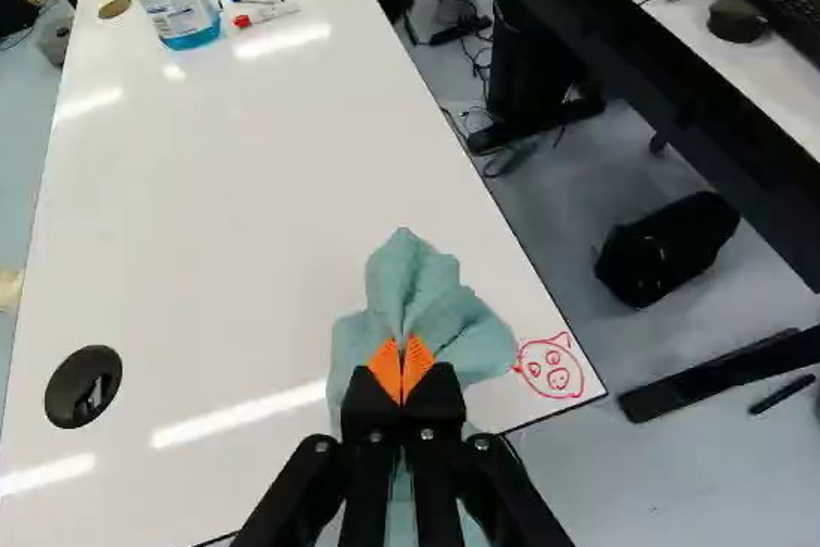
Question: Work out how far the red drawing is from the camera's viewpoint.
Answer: ~33.4 cm.

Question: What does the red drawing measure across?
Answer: ~5.2 cm.

